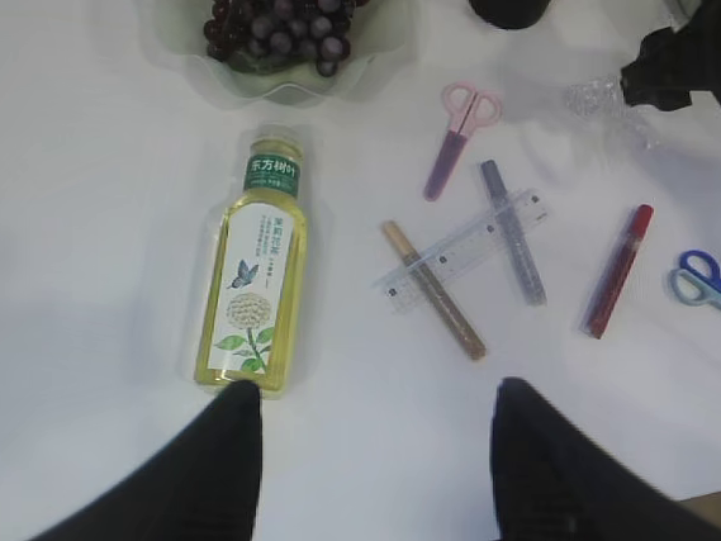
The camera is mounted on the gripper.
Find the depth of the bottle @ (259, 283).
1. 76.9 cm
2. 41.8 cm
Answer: 2
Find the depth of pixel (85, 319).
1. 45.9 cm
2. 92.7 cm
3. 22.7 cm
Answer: 1
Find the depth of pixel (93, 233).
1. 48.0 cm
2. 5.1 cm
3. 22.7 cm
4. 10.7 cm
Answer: 1
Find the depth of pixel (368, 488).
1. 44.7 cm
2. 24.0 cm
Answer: 1
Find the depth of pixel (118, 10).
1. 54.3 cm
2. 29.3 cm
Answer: 1
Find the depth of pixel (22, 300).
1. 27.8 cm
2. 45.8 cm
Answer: 2
